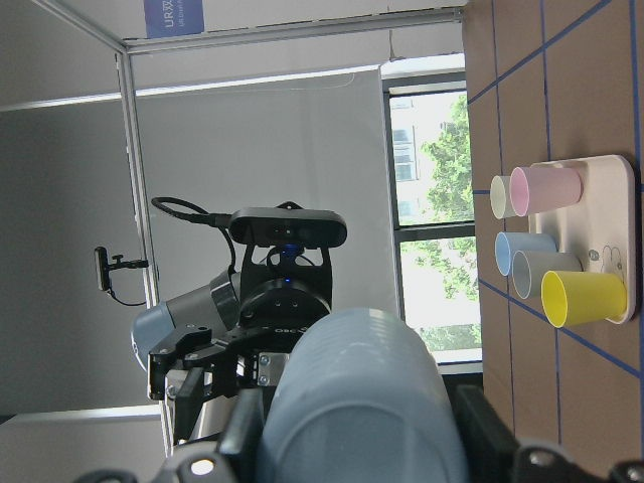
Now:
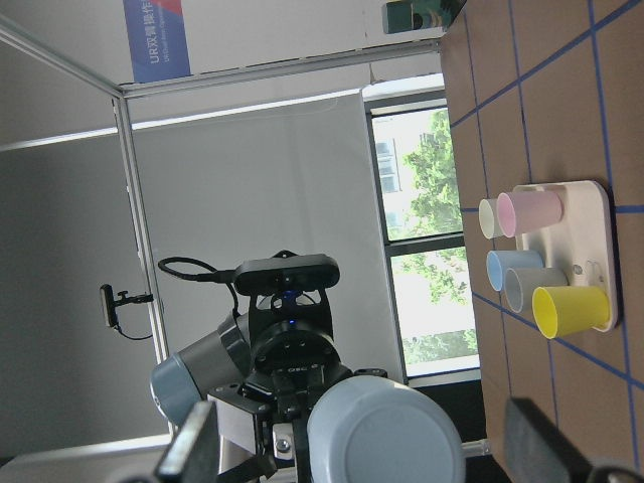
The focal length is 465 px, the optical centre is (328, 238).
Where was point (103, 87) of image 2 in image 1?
[105, 40]
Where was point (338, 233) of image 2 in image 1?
[346, 214]
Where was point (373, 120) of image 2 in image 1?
[391, 100]
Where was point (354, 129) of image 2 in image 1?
[370, 108]
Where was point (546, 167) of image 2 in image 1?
[567, 142]
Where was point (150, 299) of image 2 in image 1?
[145, 265]
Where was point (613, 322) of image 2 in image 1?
[629, 314]
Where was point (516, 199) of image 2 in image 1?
[531, 175]
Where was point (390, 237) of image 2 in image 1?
[401, 223]
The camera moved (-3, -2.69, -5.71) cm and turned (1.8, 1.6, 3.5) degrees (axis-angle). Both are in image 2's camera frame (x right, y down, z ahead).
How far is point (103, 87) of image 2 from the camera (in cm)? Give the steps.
In image 1: (105, 40)
Lens distortion: small
With the camera's turn undone = (105, 40) rotated by (-1.8, -1.6, -3.5) degrees = (80, 69)
Disparity in x = 80 - 103 = -23 px
Pixels from centre = 80 - 328 = -248 px
Depth = (focal length · move right - pixels from centre · move ahead) / disparity = (465 · (-3) - (-248) · (-5.71)) / (-23) = (-1395 - 1416.08) / (-23) = -2811.08 / (-23) = 122.2 cm
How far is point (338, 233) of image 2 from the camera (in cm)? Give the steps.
In image 1: (346, 214)
Lens distortion: small
With the camera's turn undone = (346, 214) rotated by (-1.8, -1.6, -3.5) degrees = (332, 228)
Disparity in x = 332 - 338 = -6 px, too small to triangulate
Depth by eye ≈ 226.7 cm
